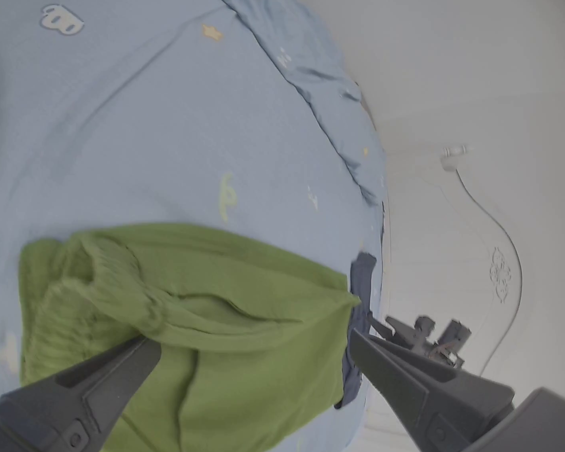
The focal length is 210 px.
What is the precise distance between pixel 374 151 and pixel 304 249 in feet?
1.822

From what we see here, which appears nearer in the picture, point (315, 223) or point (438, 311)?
point (315, 223)

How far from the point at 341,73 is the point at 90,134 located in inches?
23.81

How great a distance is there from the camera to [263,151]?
0.888ft

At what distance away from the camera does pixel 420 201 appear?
983mm

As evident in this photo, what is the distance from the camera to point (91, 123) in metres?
0.102

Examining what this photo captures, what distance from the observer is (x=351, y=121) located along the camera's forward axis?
21.10 inches

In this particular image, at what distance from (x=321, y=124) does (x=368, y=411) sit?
1077 mm

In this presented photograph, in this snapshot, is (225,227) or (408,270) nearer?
(225,227)

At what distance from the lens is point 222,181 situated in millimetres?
205

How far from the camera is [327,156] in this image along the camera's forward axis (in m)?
0.478

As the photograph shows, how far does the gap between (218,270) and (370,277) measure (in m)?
0.647

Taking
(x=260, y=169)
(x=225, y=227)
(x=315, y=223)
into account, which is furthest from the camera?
(x=315, y=223)

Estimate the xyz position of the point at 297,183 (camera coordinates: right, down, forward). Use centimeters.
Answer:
(2.4, -6.9, 33.5)

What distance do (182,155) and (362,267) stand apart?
558 millimetres

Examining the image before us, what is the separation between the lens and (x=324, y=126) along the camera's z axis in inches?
18.83

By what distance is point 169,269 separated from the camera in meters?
0.128

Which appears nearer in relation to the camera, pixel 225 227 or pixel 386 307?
pixel 225 227

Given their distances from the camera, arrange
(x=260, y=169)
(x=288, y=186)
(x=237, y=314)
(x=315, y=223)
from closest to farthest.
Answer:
(x=237, y=314)
(x=260, y=169)
(x=288, y=186)
(x=315, y=223)

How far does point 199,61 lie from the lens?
0.191 meters

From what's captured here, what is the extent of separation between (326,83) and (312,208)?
0.310 m

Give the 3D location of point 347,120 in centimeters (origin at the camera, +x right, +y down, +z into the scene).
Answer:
(17.9, -28.3, 51.7)

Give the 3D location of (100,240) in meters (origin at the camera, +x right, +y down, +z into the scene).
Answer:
(-0.110, 0.008, 0.096)
